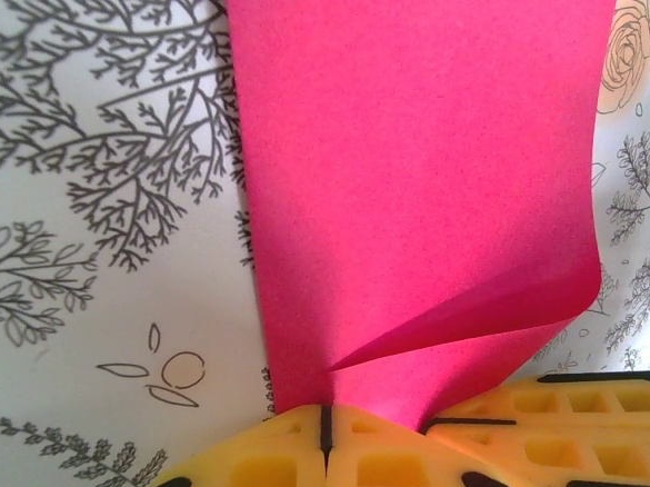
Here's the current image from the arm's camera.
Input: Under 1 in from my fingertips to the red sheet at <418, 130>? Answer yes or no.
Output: No
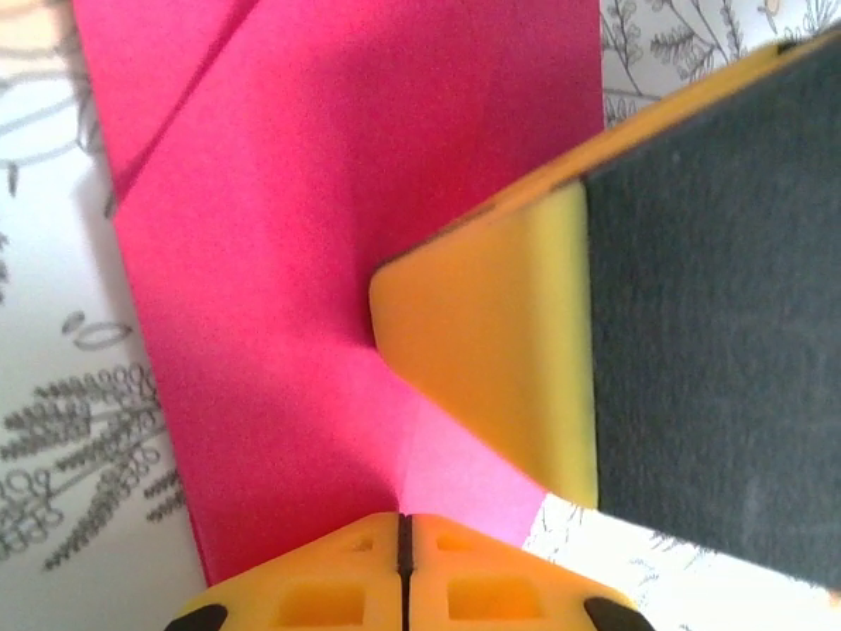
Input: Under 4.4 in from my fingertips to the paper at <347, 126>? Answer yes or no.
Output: Yes
